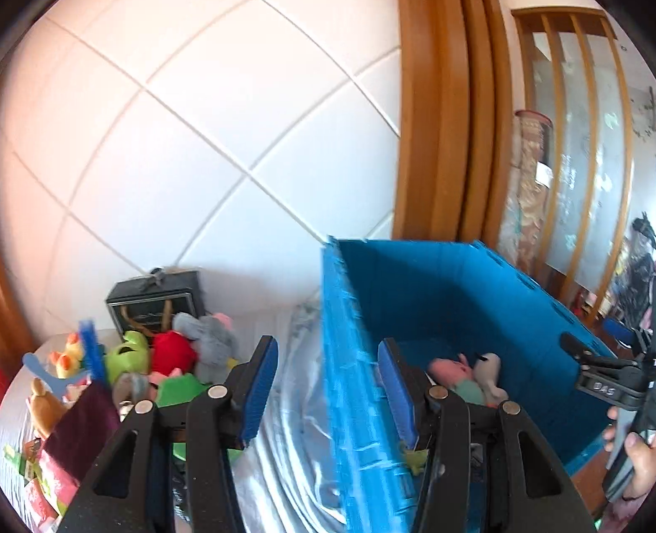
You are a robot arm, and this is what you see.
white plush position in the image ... (x=490, y=371)
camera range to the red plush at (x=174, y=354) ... 45.3 cm
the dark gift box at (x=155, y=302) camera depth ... 54.9 cm
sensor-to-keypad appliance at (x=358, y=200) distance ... Not in the image
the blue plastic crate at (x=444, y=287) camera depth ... 60.7 cm
